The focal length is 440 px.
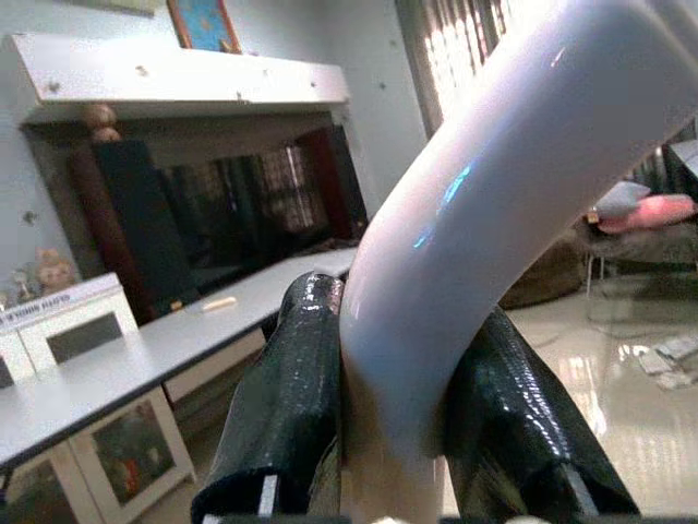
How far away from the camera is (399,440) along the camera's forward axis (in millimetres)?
71

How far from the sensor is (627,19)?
7.7 centimetres

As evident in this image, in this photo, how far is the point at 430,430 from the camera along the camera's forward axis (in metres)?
0.07

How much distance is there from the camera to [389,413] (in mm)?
68

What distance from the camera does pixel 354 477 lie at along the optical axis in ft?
0.25

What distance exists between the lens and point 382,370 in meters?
0.07

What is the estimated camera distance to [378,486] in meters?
0.07

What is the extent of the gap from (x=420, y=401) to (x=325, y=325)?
19mm

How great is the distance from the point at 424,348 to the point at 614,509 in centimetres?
4.5

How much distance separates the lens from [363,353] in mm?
67

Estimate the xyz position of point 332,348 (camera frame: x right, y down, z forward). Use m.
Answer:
(-0.003, 0.014, 0.070)

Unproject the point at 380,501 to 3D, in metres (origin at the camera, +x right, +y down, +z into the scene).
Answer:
(0.005, 0.042, 0.077)
